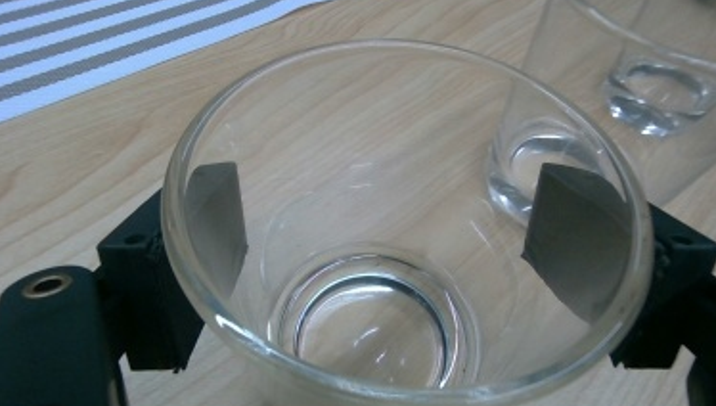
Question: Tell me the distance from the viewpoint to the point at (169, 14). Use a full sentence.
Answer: The point at (169, 14) has a depth from the camera of 25.4 cm.

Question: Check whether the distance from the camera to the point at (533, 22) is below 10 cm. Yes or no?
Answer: no

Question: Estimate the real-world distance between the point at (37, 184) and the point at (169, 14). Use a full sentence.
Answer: The actual distance between the point at (37, 184) and the point at (169, 14) is close to 14.0 cm.

